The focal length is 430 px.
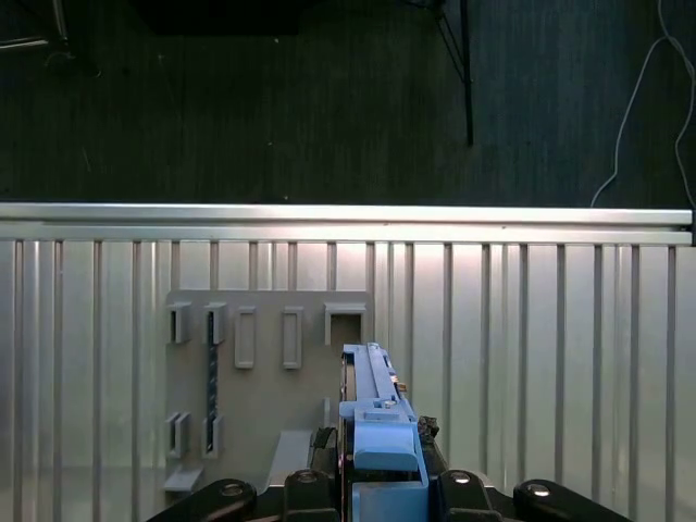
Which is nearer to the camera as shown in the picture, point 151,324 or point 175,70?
point 151,324

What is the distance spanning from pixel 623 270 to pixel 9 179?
4.991 ft

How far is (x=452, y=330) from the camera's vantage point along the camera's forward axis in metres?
0.442

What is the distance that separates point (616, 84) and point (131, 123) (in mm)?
1435

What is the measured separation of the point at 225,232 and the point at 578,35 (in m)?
1.325

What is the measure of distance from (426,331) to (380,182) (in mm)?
866

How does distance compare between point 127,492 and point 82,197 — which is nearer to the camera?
point 127,492

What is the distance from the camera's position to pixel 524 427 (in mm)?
445

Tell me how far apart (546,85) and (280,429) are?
1.263 meters

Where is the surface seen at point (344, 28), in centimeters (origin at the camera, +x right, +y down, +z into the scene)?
(-1.2, -69.3, 124.9)

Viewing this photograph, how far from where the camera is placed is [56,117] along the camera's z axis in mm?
1238

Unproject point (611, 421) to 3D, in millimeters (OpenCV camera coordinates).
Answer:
(276, 163, 446)

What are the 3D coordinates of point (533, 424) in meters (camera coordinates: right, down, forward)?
(0.193, 0.165, 0.445)

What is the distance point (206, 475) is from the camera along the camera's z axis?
1.406 ft

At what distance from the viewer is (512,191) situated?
1.257m

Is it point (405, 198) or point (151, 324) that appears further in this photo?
point (405, 198)

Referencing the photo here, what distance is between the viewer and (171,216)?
43.3cm

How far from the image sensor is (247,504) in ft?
0.323

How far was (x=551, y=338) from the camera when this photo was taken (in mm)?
445

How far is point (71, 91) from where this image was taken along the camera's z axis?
1238mm

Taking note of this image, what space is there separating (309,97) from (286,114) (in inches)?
3.29
